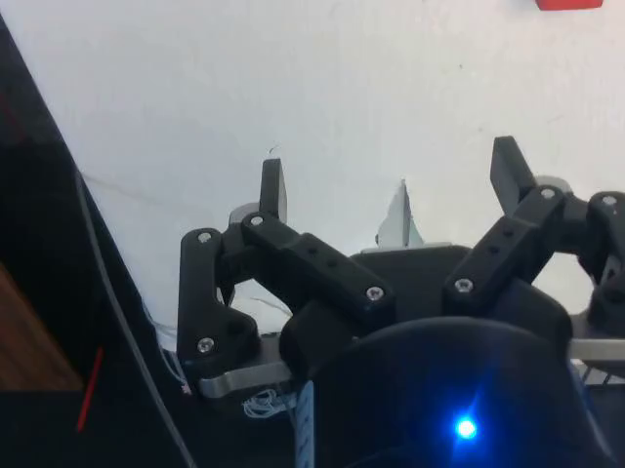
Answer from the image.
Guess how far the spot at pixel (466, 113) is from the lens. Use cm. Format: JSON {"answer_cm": 62.2}
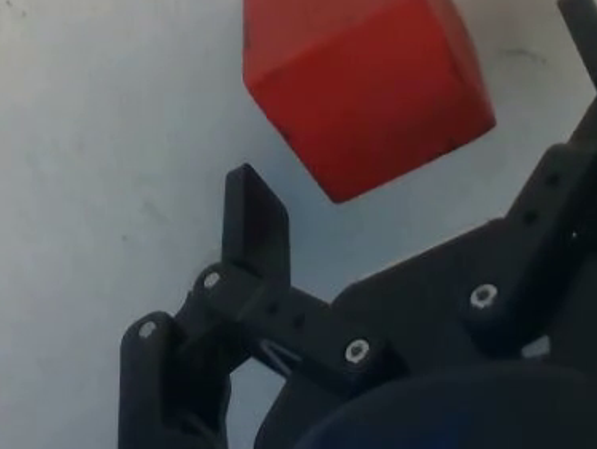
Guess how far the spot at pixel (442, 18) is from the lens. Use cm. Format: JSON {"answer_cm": 23.7}
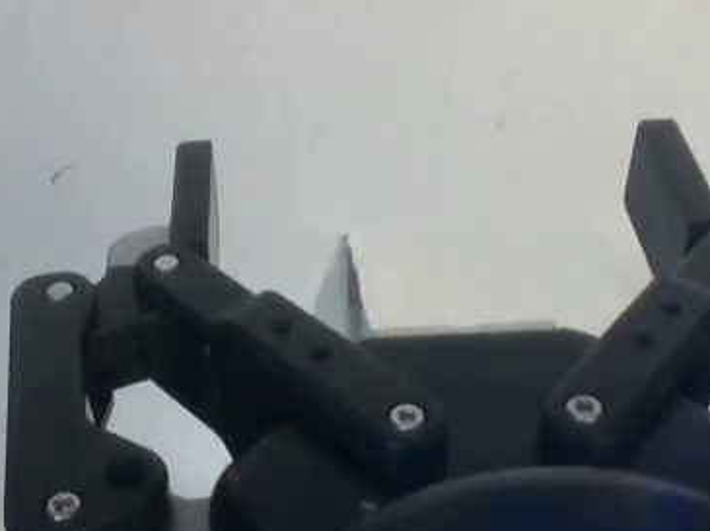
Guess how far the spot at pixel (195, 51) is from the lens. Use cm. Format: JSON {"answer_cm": 55.8}
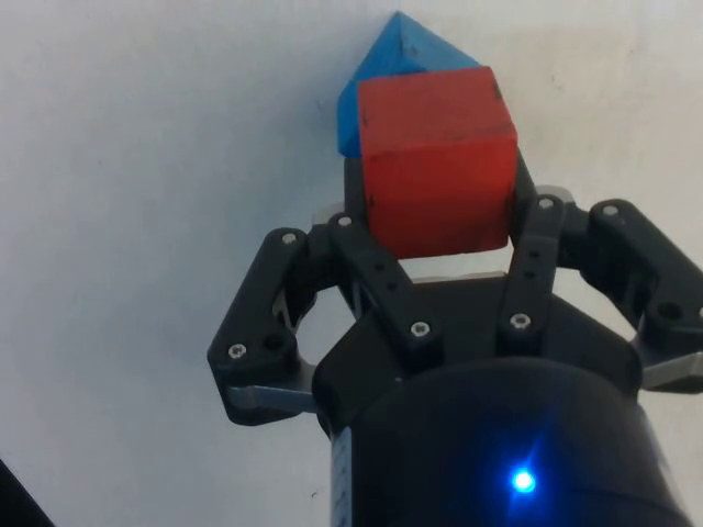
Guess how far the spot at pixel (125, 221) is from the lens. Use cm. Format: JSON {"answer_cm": 35.9}
